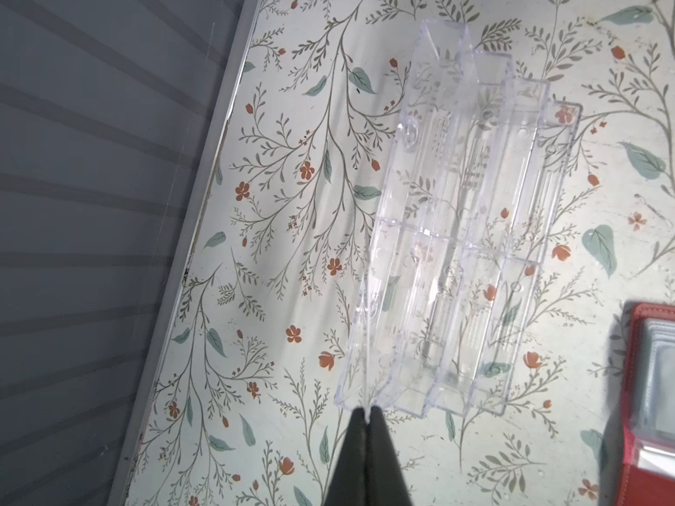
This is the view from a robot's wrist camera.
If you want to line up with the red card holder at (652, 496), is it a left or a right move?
right
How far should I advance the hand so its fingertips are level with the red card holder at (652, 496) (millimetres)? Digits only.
41
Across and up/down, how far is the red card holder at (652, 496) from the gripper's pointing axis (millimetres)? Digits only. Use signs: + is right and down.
[182, 128]
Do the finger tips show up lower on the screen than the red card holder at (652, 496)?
no
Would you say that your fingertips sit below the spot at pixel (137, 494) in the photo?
no
